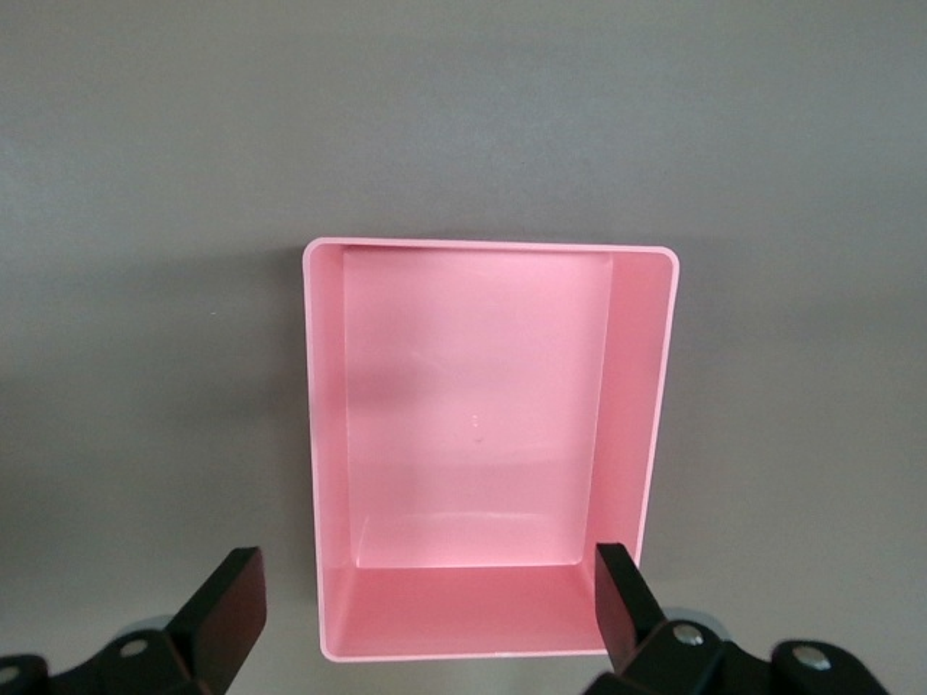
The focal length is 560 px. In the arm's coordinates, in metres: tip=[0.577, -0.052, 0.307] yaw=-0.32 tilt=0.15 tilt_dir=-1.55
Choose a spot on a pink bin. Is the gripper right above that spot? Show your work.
Pink bin: pixel (638, 407)
Where the gripper would land: (430, 327)
Offset right in the picture: about 0.153 m
Offset up in the picture: about -0.049 m
Picture right, in the arm's axes = (cos(yaw), sin(yaw)) = (cos(-0.32), sin(-0.32)) = (0.949, -0.315)
Picture up, in the arm's axes = (-sin(yaw), cos(yaw)) = (0.315, 0.949)
Move = offset right * picture right + offset up * picture up = 0.153 * (0.949, -0.315) + (-0.049) * (0.315, 0.949) = (0.130, -0.095) m
Target = tip + move = (0.577, -0.052) + (0.130, -0.095) = (0.707, -0.147) m
Length of the move = sqrt(0.130^2 + (-0.095)^2) = 0.161 m
Lined up (within 0.02 m)? 0.161 >= 0.02, so no
